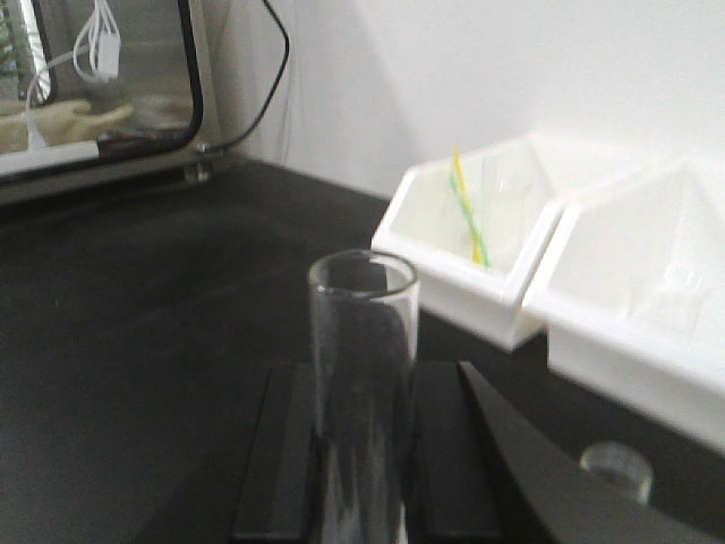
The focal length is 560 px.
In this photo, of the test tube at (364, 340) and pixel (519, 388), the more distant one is pixel (519, 388).
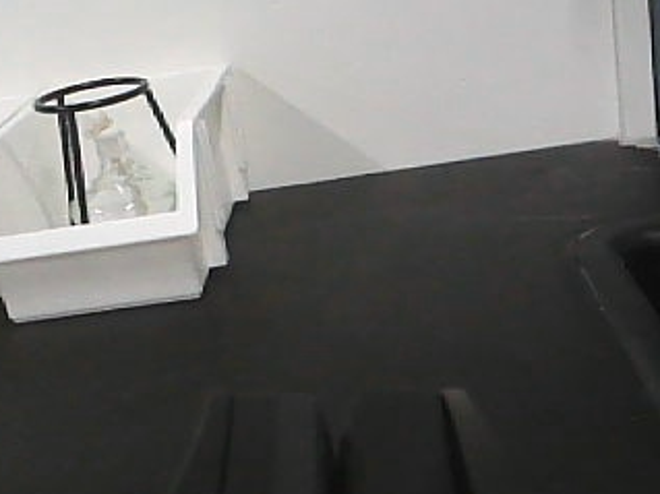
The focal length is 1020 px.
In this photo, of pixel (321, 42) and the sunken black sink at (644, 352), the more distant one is pixel (321, 42).
